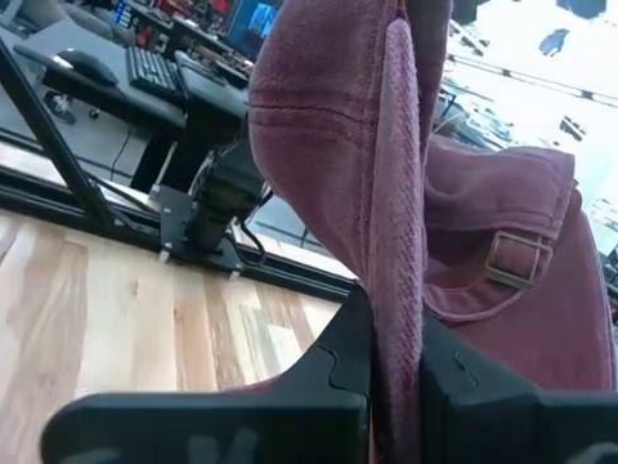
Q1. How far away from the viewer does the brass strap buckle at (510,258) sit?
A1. 15.9 centimeters, roughly.

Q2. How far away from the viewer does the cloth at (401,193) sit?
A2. 8.1 centimeters, roughly.

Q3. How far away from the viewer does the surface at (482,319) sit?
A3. 15.5 centimeters, roughly.

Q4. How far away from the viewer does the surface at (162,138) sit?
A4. 105.9 centimeters, roughly.

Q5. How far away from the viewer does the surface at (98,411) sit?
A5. 3.7 centimeters, roughly.

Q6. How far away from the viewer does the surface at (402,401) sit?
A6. 7.2 centimeters, roughly.

